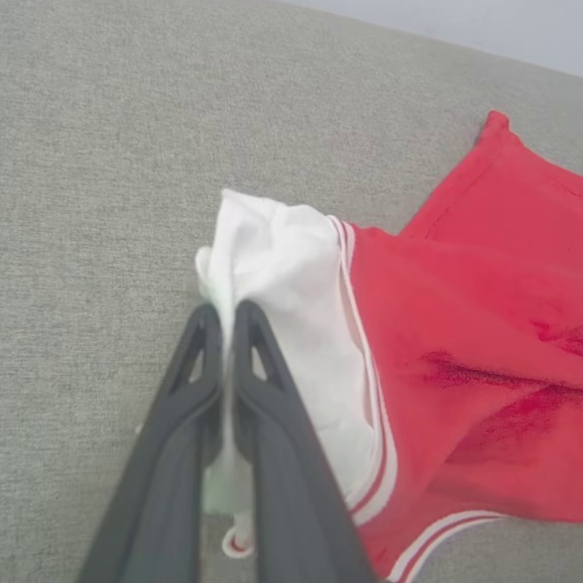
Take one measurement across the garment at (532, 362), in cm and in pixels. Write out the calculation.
Actual size ~ 24.3 cm
Edge pixels: (470, 153), (580, 520)
Size in the image = sqrt((580 - 470)**2 + (520 - 153)**2) = 383 px
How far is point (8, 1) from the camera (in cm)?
32.3
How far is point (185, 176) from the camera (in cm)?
27.1
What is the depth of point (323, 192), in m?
0.297
